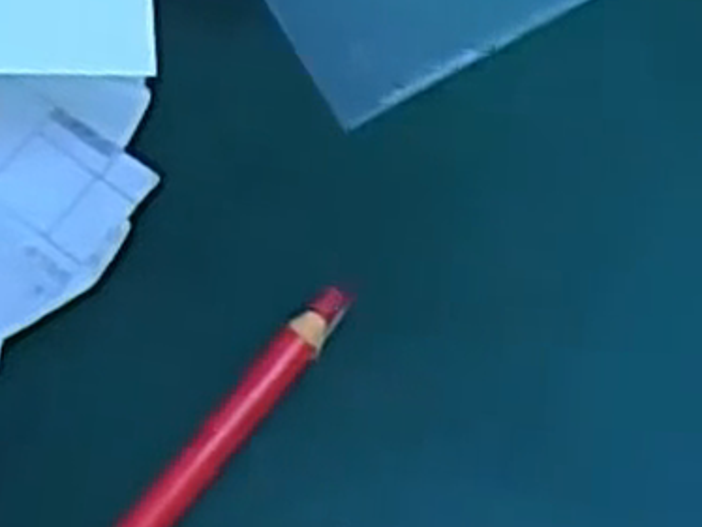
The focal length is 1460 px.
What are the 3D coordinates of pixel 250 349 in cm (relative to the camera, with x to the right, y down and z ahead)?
(-2.2, 1.9, 32.7)

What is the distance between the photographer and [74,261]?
1.111 ft

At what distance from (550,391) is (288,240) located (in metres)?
0.070

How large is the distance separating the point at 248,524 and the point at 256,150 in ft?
0.286

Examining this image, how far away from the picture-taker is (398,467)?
0.327 metres

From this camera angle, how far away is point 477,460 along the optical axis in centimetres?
33.0

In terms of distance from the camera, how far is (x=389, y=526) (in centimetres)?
32.3

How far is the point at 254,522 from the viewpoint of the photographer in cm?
32.0

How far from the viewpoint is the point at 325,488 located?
0.324 m

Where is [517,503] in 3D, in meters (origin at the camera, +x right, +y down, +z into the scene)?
(0.037, 0.054, 0.327)

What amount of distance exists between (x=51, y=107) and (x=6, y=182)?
21mm

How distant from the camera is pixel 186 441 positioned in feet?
1.046

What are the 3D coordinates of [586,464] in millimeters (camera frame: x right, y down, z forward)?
(53, 46, 330)

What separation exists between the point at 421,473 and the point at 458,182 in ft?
0.227

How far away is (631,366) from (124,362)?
0.115m

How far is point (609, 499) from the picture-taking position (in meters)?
0.327

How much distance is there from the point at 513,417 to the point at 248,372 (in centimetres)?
6.1

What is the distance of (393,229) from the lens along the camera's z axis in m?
0.341
